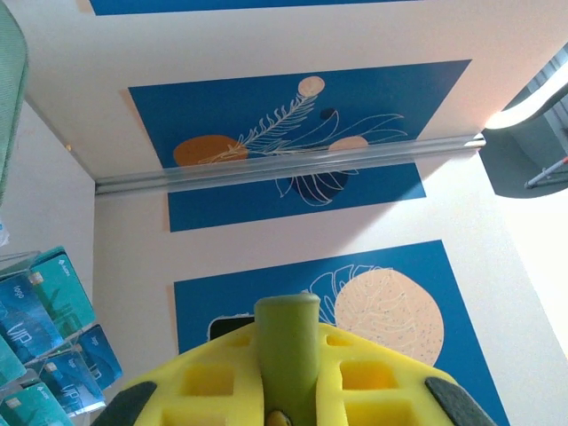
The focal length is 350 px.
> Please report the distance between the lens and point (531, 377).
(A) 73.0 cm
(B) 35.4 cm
(A)
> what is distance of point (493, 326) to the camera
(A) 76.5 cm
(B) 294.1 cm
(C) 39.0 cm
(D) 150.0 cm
(A)
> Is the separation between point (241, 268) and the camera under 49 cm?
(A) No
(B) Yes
(A)
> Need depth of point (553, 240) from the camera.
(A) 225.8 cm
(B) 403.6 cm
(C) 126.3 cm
(A)
